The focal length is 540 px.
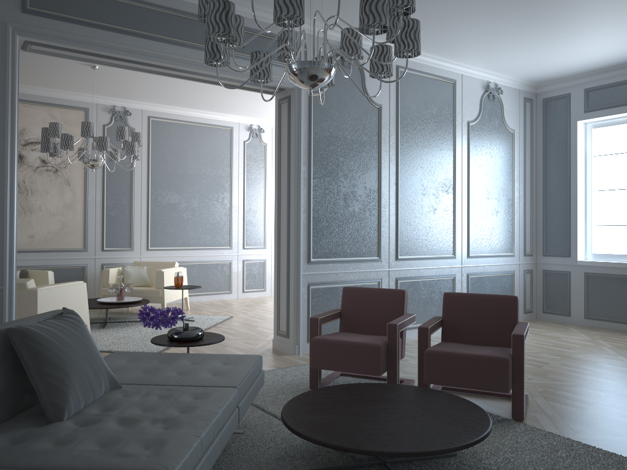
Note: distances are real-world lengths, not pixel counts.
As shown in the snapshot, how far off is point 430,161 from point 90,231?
4.39m

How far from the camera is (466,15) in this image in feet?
14.2

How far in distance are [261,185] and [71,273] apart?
3.02 m

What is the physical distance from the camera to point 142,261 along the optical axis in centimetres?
736

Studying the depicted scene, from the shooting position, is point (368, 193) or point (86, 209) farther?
point (86, 209)

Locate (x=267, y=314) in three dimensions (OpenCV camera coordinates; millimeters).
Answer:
(-557, 1085, 6635)

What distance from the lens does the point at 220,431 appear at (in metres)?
1.94

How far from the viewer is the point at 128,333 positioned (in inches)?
207

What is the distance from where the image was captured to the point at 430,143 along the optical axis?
5369mm

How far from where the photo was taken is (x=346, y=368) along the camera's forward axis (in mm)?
3187

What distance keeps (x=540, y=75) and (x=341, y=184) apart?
9.48ft

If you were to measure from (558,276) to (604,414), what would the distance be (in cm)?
341

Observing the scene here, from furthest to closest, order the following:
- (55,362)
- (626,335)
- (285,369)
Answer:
1. (626,335)
2. (285,369)
3. (55,362)

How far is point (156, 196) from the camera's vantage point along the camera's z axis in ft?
24.5

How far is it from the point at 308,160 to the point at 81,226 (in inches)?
150

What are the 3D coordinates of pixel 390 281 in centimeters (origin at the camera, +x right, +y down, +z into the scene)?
(71, 52, 504)

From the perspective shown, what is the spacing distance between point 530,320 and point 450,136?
2.41m

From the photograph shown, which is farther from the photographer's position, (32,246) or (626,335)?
(32,246)

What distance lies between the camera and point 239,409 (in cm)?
222

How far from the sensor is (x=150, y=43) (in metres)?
3.75

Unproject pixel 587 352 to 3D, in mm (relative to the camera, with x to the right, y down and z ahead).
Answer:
(2310, 1074, 4577)

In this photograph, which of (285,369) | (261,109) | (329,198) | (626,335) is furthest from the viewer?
(261,109)

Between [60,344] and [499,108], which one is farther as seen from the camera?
[499,108]
